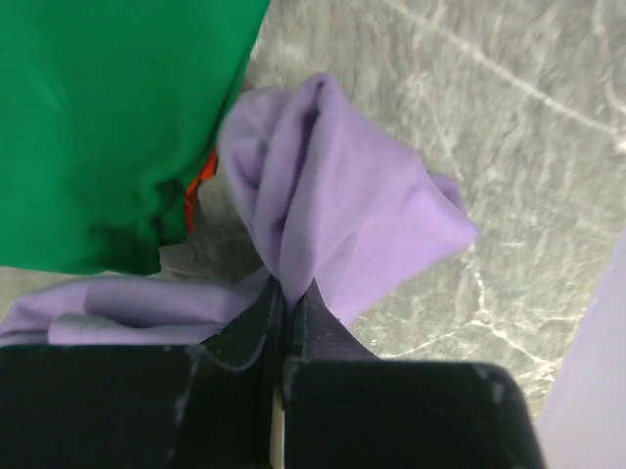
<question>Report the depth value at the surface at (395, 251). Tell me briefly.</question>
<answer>Seen from the camera, the surface at (395, 251) lies at a depth of 0.214m.</answer>
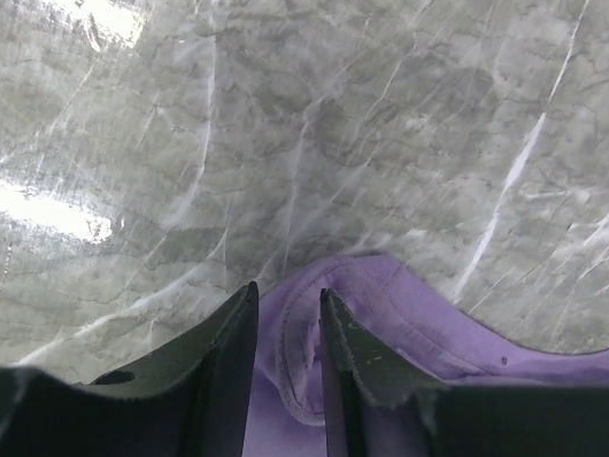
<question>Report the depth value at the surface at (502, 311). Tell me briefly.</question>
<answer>Seen from the camera, the surface at (502, 311) lies at a depth of 0.209m.</answer>
